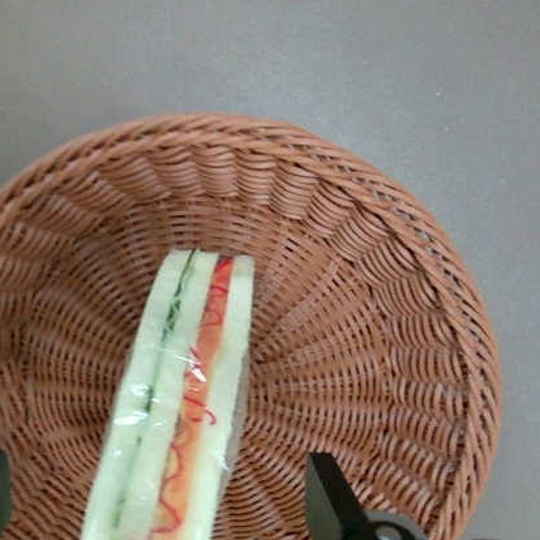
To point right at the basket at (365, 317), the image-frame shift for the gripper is up.
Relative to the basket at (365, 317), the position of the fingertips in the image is lower.
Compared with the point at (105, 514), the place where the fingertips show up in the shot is higher.
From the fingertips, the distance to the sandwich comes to 0.046 metres.
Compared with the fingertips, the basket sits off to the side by 0.104 metres to the right.
